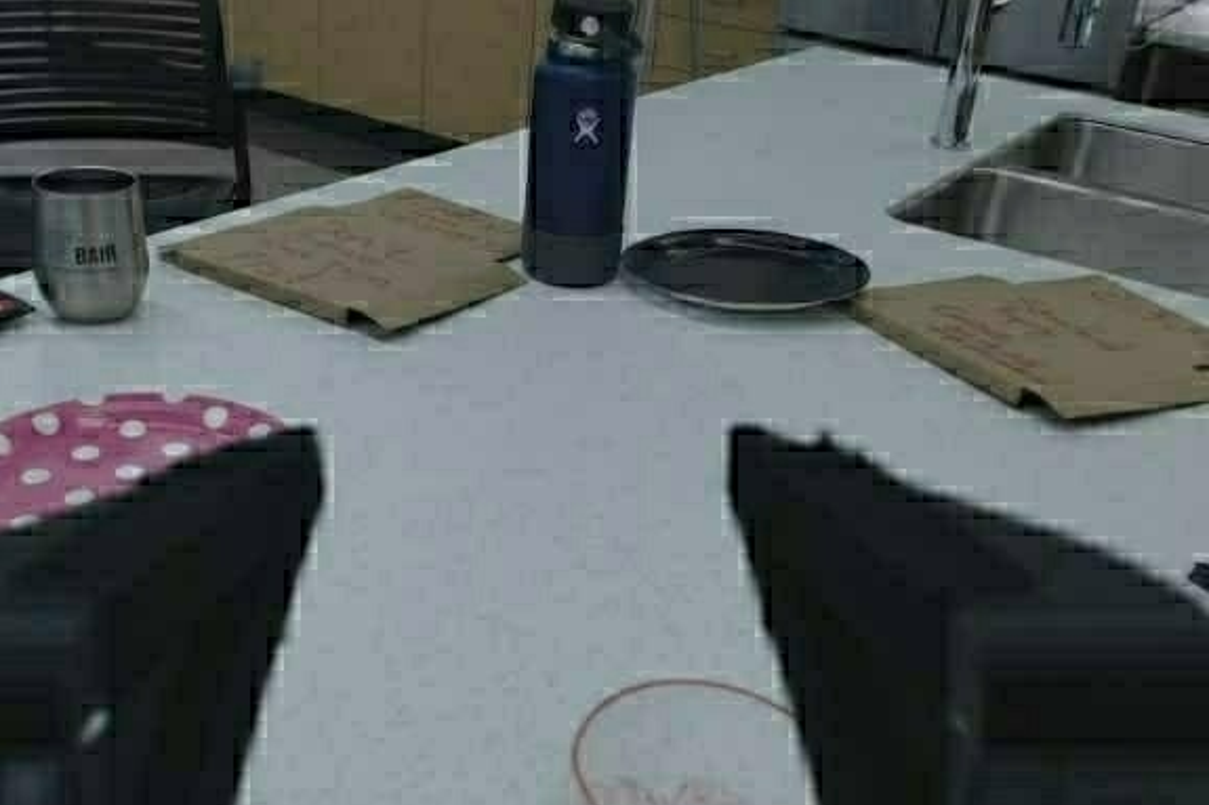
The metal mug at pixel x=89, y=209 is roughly 7.6 cm across.
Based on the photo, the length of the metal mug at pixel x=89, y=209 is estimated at 11.3 cm.
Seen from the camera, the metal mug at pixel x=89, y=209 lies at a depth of 99.3 cm.
